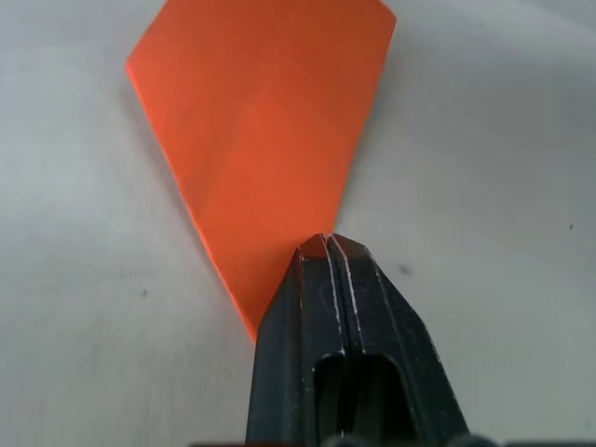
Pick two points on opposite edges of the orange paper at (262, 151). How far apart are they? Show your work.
True span: about 6.4 cm
Edges: (147, 115), (345, 178)
Span in pixels = sqrt((345 - 147)^2 + (178 - 115)^2) = 208 px
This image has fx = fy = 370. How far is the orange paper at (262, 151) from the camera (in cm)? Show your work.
Distance from the camera = focal length * true span / span in pixels = 370 * 6.4 / 208 = 11.4 cm
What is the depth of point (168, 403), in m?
0.09
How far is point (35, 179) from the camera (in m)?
0.11
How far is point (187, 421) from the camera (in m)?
0.08
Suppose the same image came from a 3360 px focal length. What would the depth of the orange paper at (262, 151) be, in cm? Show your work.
Distance from the camera = focal length * true span / span in pixels = 3360 * 6.4 / 208 = 103.4 cm
